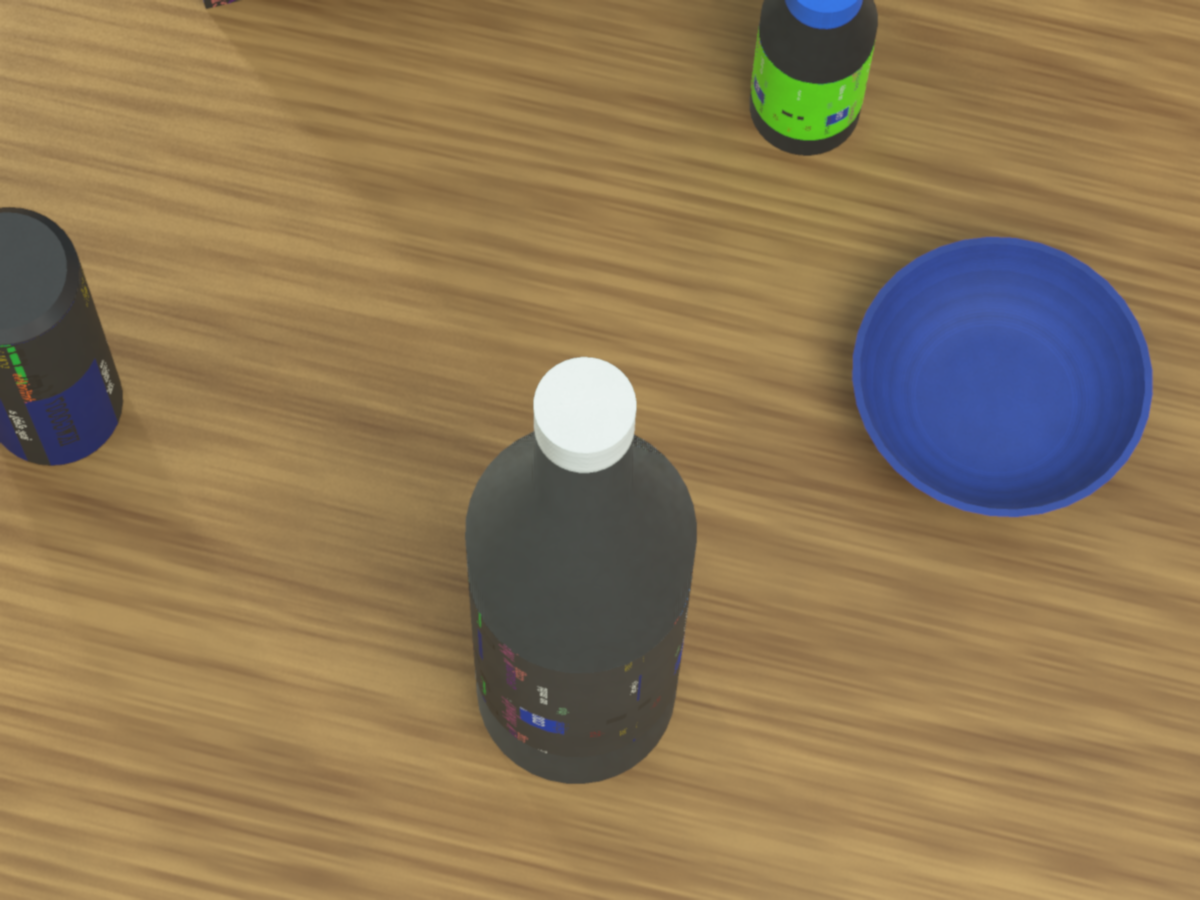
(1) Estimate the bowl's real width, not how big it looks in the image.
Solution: ~11.5 cm
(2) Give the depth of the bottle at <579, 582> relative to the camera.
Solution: ~102.8 cm
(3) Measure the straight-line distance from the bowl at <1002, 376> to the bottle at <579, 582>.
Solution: ~30.8 cm
